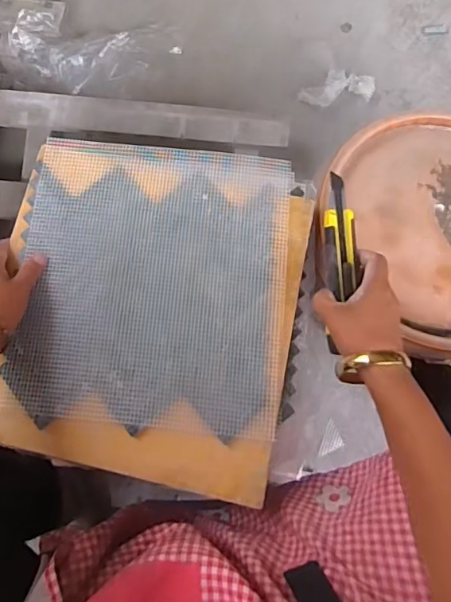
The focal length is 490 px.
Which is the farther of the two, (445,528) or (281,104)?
(281,104)

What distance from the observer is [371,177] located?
589 millimetres

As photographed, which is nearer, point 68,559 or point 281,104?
point 68,559

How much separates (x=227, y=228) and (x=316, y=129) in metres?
0.527

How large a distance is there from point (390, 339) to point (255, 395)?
14.9 cm

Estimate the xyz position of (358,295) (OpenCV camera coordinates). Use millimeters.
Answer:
(121, -8, 466)

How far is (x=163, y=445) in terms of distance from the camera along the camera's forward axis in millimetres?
523

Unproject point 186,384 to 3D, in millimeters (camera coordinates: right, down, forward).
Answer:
(-41, 83, 532)

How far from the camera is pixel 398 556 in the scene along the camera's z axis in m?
0.451

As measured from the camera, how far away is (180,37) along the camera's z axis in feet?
3.117

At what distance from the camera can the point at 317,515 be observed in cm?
52.6

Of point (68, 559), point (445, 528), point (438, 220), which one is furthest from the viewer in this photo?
point (438, 220)

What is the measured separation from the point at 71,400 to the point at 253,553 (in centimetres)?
22.7

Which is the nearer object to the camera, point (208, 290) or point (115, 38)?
point (208, 290)

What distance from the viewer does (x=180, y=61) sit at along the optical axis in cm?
94.7

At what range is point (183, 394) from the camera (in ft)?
1.741

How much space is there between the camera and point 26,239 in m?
0.556

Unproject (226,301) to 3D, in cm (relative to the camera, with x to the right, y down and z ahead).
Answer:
(0.0, -0.2, 54.2)

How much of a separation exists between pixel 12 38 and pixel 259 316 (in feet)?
2.458

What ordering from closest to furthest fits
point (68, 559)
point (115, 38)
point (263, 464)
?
1. point (68, 559)
2. point (263, 464)
3. point (115, 38)

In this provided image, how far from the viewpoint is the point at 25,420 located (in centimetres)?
52.2

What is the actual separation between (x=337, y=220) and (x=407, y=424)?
19.2cm

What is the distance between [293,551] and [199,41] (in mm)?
886
